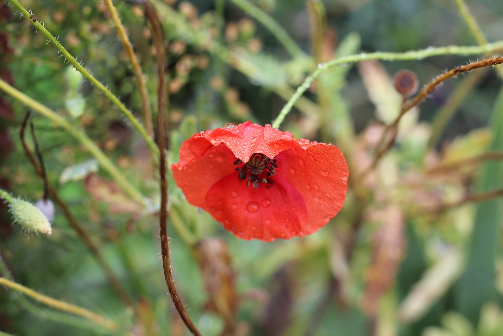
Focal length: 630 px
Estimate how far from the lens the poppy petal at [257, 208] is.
The picture puts the poppy petal at [257, 208] at a depth of 8.9 inches.
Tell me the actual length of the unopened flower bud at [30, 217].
At its longest, the unopened flower bud at [30, 217] measures roughly 0.7 inches.
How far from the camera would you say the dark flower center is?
The camera's distance to the dark flower center comes out to 9.3 inches.
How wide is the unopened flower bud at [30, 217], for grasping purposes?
The unopened flower bud at [30, 217] has a width of 0.3 inches.
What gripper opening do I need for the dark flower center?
The dark flower center is approximately 0.6 inches in width.
